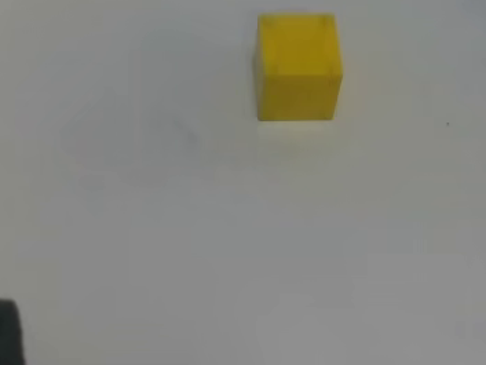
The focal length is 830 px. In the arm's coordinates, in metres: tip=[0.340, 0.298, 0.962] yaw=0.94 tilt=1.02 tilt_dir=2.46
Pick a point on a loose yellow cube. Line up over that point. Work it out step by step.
Loose yellow cube: at (299, 66)
Where the gripper would land: below the image
Gap right in the image ≈ 0.022 m
Gap up in the image ≈ 0.213 m
Image right, in the arm's axes = (cos(yaw), sin(yaw)) = (cos(0.94), sin(0.94)) = (0.590, 0.808)
Image up, in the arm's axes = (-sin(yaw), cos(yaw)) = (-0.808, 0.590)
Move = gap right × image right + gap up × image up = 0.022 × (0.590, 0.808) + 0.213 × (-0.808, 0.590) = (-0.159, 0.143) m
New position = tip + move = (0.340, 0.298) + (-0.159, 0.143) = (0.181, 0.441) m
Length of the move = √((-0.159)² + 0.143²) = 0.214 m
Lined up already (within 0.02 m)? 0.214 ≥ 0.02, so no
